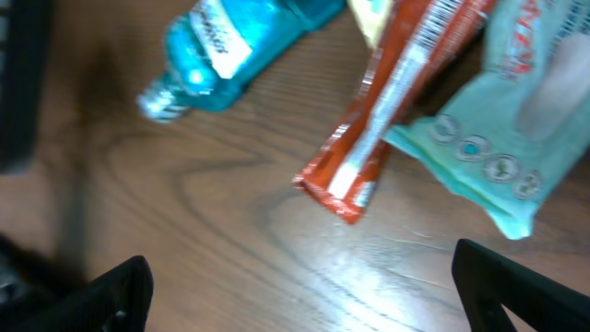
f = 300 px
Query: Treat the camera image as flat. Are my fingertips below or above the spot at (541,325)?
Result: above
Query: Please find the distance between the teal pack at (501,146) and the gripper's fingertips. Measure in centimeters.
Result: around 11 centimeters
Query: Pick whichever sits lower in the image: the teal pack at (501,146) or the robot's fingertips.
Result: the robot's fingertips
